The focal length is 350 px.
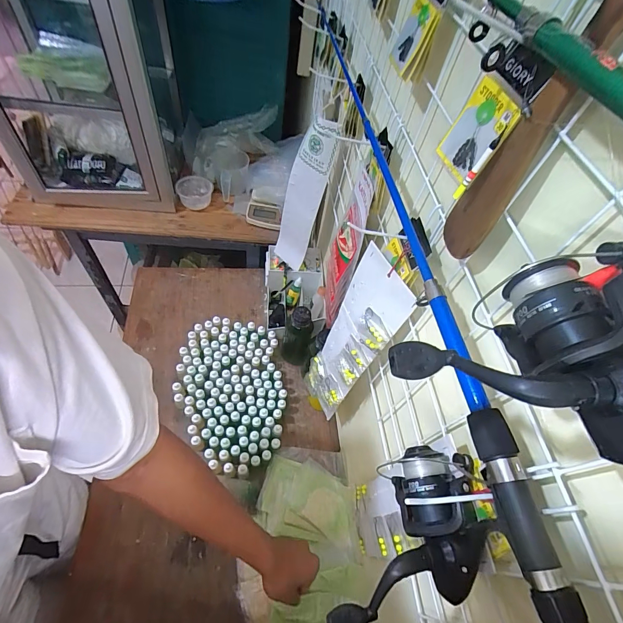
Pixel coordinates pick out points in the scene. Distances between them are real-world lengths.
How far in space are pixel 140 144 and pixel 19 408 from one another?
85.9 cm

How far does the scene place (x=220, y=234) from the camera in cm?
96.3

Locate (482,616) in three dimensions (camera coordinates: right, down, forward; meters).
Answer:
(0.154, 0.274, 0.311)

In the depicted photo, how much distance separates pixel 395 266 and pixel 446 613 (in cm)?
36.2

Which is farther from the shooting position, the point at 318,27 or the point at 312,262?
the point at 312,262

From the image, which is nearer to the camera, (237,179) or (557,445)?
(557,445)

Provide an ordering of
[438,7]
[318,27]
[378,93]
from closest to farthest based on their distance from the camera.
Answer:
[438,7], [378,93], [318,27]

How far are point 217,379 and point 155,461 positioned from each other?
367 millimetres

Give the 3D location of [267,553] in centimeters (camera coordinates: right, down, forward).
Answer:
(-6.2, 34.0, 48.7)

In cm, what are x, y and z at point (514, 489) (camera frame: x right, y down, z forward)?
(12.7, 11.2, 21.7)

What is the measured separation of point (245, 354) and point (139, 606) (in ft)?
1.56

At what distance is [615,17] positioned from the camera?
0.17 meters

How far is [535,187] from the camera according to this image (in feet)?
0.79

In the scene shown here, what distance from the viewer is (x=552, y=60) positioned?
0.20 metres

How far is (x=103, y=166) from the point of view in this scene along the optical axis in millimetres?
899

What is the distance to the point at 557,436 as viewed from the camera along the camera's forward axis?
230 mm

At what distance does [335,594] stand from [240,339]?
52.3 centimetres

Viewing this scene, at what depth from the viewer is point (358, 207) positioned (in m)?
0.54

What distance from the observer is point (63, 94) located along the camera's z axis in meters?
0.89

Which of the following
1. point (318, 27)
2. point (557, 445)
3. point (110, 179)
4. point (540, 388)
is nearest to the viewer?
point (540, 388)

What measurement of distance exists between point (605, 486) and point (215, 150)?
3.646ft

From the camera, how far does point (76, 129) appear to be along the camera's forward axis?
0.92 m

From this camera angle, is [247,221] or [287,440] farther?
[247,221]
